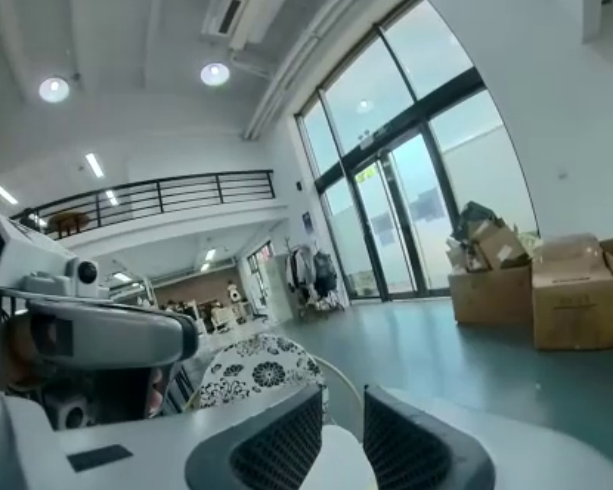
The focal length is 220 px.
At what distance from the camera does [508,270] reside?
1.409 m

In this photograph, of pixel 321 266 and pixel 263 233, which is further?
pixel 263 233

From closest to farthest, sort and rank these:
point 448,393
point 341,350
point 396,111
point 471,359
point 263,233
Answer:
point 448,393 → point 471,359 → point 341,350 → point 396,111 → point 263,233

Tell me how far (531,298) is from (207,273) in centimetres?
873.4

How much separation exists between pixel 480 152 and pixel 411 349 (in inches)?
95.43

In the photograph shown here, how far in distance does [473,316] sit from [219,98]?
6.493m

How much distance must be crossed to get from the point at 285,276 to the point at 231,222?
170.8 centimetres

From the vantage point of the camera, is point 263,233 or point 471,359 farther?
point 263,233

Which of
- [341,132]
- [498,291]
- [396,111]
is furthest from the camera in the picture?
[341,132]

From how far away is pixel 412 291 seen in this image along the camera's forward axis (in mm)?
3225

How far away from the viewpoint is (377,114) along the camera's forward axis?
3222 mm

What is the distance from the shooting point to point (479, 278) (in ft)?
5.369

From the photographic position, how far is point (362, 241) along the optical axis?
394.9 centimetres

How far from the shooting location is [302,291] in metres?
4.474

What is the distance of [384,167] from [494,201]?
1.695 metres

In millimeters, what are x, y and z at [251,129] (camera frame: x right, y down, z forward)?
(-1346, -2784, 5184)

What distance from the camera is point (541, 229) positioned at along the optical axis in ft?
5.109

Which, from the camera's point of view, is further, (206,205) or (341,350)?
(206,205)

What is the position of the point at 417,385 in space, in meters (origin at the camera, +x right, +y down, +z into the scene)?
(0.755, 0.978, 1.231)

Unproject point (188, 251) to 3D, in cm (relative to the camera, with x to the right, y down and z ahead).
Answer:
(-337.7, 12.7, 615.9)

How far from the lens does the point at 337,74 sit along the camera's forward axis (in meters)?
3.708

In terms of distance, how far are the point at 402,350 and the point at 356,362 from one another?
1.531 ft

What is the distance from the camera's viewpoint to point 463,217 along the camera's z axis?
193.8 cm
